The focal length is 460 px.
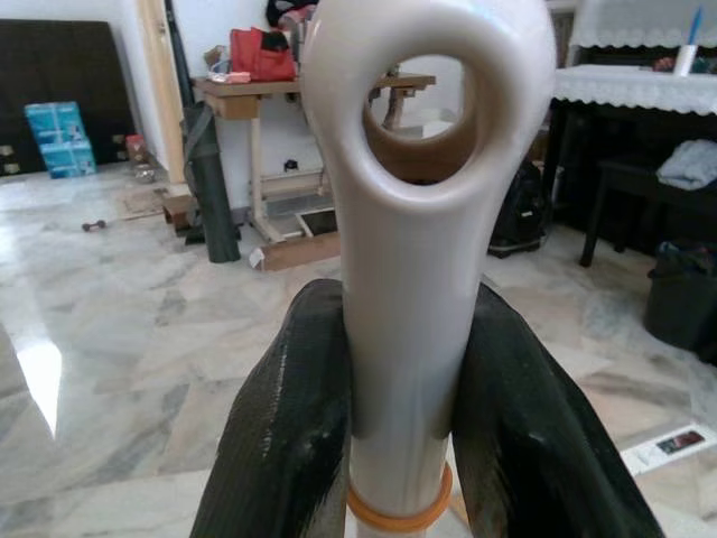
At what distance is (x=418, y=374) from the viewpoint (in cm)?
7.1

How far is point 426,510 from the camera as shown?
96mm

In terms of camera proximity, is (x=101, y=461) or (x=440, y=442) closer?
(x=440, y=442)

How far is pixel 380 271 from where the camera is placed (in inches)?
2.43

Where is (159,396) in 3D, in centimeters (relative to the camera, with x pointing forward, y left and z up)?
(118.3, 52.9, -34.0)

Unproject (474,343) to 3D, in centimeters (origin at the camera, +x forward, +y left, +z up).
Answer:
(7.4, -1.8, -1.3)

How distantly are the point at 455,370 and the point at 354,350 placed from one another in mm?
17

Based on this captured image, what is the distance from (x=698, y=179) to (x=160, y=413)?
5.504ft

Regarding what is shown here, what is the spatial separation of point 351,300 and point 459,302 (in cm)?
1.6

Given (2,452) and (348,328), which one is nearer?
(348,328)

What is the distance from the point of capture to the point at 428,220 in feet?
0.189

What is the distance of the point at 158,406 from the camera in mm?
1154

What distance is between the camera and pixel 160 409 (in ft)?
3.750

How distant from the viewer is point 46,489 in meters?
0.947

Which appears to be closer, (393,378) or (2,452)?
(393,378)

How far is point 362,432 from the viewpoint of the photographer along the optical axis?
8.2cm
